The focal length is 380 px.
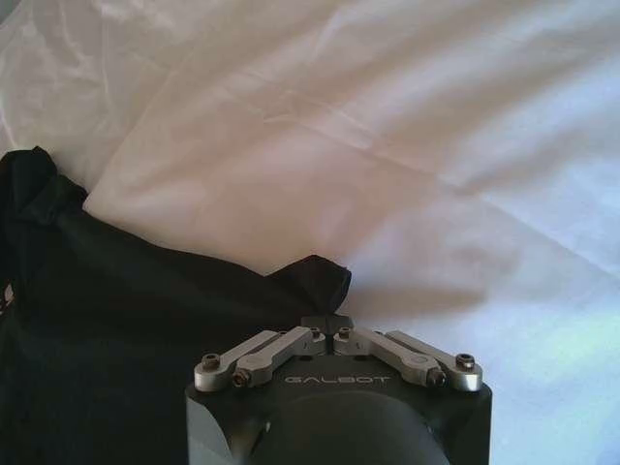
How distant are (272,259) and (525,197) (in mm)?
176

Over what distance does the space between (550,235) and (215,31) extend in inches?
16.48

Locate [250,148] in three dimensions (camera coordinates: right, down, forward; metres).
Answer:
(-0.049, -0.077, 0.339)

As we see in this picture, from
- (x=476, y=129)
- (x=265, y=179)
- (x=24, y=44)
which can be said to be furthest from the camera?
(x=24, y=44)

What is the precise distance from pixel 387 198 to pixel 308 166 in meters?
0.071

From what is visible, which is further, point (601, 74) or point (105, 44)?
point (105, 44)

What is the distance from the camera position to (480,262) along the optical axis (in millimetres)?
239

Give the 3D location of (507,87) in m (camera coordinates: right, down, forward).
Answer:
(0.136, -0.099, 0.253)

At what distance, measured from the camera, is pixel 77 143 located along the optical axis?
54.6cm

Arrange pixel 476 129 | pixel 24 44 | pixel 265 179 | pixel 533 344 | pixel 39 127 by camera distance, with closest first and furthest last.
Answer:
pixel 533 344 → pixel 476 129 → pixel 265 179 → pixel 39 127 → pixel 24 44

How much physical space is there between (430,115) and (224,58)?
0.839 feet

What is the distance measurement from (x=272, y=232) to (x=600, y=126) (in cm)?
21.9

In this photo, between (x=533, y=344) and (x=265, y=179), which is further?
(x=265, y=179)

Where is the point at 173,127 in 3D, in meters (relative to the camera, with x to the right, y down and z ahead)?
(-0.144, -0.118, 0.415)

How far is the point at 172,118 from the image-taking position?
42.3 centimetres

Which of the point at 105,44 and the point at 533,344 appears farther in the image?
the point at 105,44

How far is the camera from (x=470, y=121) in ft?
0.842

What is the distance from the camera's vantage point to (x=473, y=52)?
0.269 m

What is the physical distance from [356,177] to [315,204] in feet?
0.118

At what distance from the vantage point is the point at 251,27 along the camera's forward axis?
1.357 ft

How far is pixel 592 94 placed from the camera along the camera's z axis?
22.2 cm

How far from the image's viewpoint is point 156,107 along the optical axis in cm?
45.3

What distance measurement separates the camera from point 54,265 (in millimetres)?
396
